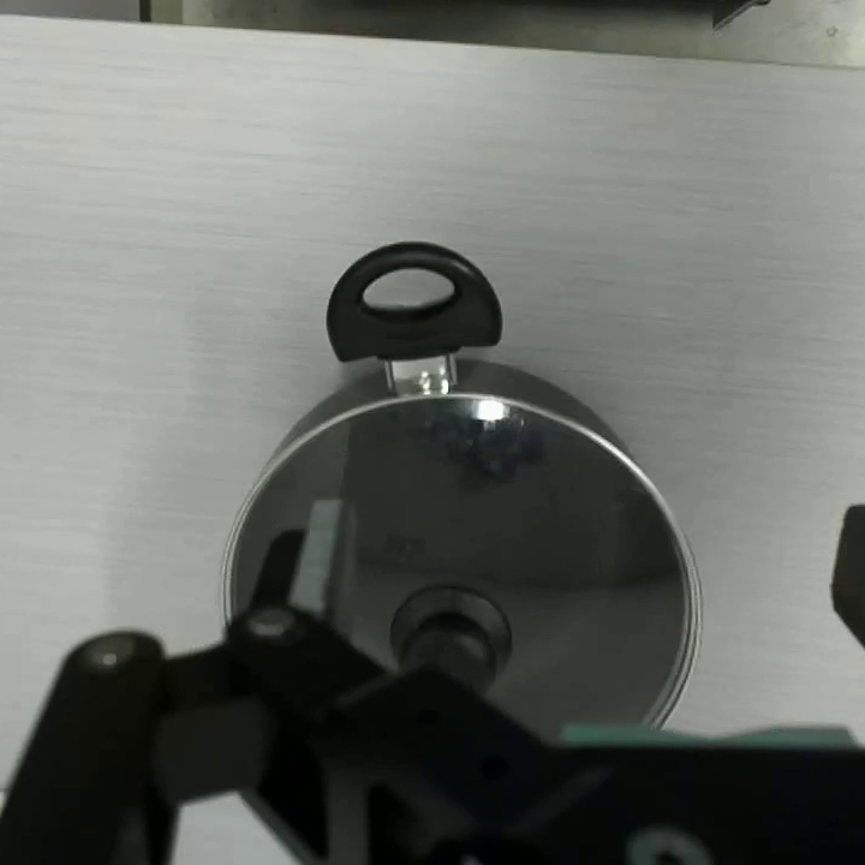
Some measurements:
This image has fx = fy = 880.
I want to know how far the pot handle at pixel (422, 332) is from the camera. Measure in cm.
41.4 centimeters
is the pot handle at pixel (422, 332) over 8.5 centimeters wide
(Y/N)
N
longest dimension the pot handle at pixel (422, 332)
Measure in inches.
3.1 inches
